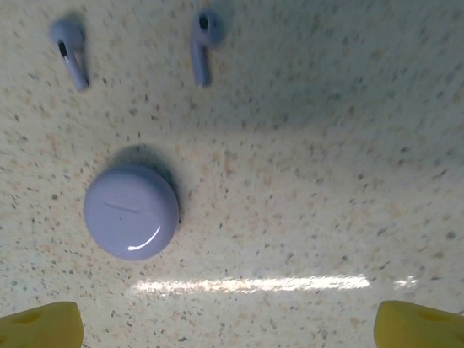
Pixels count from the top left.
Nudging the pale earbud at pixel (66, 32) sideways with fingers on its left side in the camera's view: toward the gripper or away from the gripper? toward the gripper
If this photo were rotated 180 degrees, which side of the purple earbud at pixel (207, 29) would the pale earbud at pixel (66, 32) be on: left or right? right
